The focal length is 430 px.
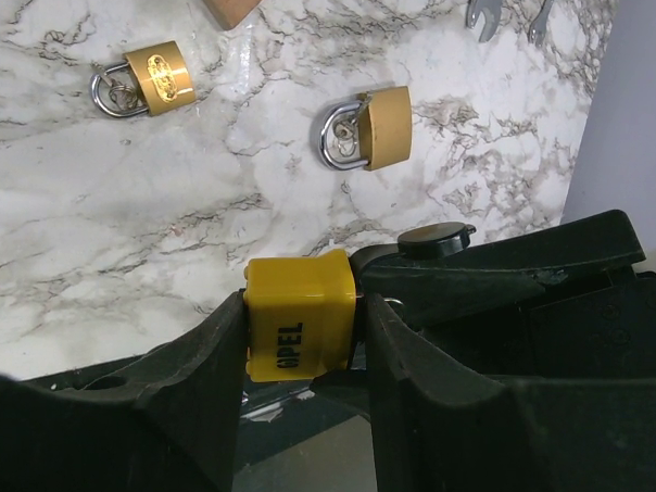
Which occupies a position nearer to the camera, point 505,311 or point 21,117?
point 505,311

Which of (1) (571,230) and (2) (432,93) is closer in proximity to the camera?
(1) (571,230)

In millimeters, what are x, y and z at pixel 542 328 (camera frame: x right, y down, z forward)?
(89, 34, 175)

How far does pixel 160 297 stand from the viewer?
0.991 feet

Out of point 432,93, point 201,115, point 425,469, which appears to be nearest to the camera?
point 425,469

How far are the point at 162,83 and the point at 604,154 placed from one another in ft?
2.241

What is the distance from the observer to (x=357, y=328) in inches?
5.50

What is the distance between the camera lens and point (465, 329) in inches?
7.68

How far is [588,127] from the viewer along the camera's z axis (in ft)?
2.235

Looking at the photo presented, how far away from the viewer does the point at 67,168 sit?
0.245 meters

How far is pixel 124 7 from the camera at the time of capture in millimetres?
240

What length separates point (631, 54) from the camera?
2.073ft

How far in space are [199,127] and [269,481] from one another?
0.348 metres

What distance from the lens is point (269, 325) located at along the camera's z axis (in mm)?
134

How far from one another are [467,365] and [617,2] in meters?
0.683

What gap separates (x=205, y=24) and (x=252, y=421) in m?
0.325

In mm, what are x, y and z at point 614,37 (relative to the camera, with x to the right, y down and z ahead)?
(434, -316, 641)

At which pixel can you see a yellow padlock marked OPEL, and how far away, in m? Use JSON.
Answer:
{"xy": [301, 315], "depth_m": 0.133}
